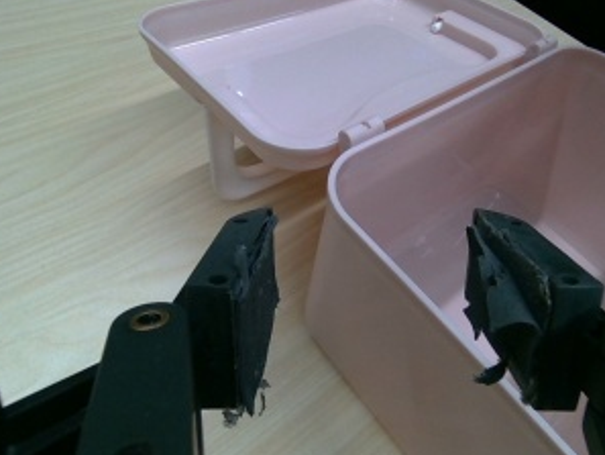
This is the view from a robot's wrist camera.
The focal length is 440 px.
- From where the camera stands, is the surface at (453,343) or the box near (394,315) closer?
- The surface at (453,343), it seems.
- Verify: the surface at (449,37) has smaller depth from the camera than the surface at (365,343). Answer yes or no.
- No.
- Find the distance between the box near (394,315) and the surface at (449,37). In inches, please. Roughly is fine.
- About 9 inches.
- Determine whether the surface at (320,258) or the surface at (51,158) is closer to the camera.
- The surface at (320,258) is nearer.
- Given 17 inches, is the surface at (41,351) nearer the camera than that? Answer yes or no.
- Yes.
- Estimate how far from the lens the surface at (306,317) is. In inches, please. Roughly is fine.
- 10 inches, roughly.
- Distance from the surface at (51,158) to the surface at (453,343)? In inches, please. Roughly is fine.
- Somewhere around 12 inches.
